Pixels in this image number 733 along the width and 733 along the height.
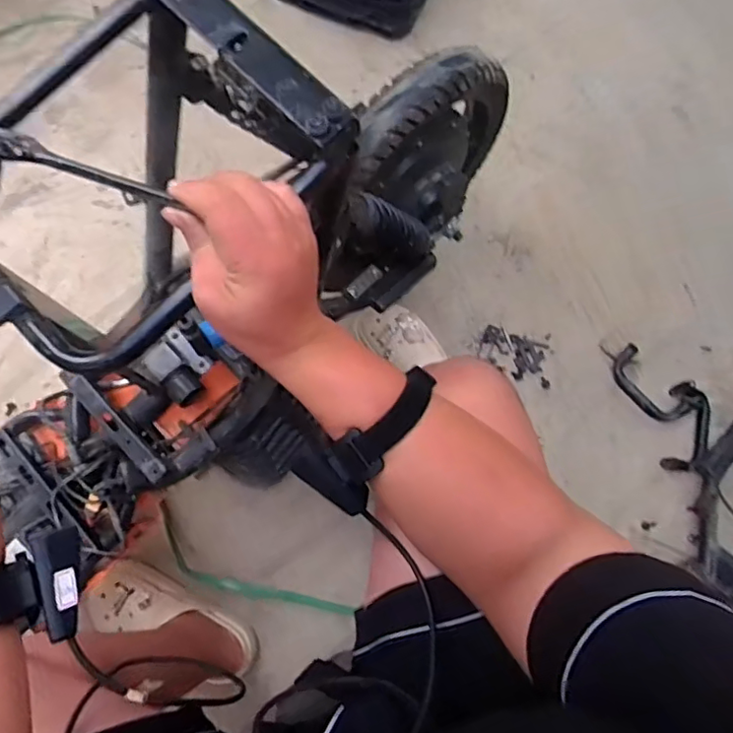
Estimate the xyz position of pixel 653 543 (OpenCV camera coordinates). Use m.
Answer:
(0.471, 0.290, 0.958)

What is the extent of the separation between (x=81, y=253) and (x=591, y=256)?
3.099 ft

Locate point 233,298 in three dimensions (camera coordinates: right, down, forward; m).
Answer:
(-0.082, -0.042, 0.360)

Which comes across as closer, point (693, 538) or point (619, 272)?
point (693, 538)

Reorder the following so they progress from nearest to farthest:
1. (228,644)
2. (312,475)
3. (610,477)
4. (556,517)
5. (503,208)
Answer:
(556,517), (312,475), (228,644), (610,477), (503,208)

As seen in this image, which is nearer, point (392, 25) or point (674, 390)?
point (674, 390)

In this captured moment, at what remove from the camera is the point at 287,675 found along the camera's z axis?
0.890m

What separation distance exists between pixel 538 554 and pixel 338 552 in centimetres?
65.4

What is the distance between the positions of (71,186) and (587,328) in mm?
1001

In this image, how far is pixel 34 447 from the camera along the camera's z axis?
0.751m

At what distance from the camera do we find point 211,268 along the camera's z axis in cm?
36.7

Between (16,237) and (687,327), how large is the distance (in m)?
1.248

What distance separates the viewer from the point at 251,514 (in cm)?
99.8

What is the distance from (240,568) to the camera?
980mm

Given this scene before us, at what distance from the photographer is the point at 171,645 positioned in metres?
0.719

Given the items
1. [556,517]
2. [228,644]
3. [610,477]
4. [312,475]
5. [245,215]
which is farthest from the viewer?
[610,477]

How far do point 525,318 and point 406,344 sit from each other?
23.4cm

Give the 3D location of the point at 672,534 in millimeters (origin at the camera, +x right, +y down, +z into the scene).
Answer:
(496, 272, 946)

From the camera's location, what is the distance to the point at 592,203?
3.722ft

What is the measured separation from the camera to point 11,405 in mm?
1018

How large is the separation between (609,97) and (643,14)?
0.155m

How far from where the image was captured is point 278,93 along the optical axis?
0.404m

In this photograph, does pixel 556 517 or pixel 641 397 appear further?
pixel 641 397
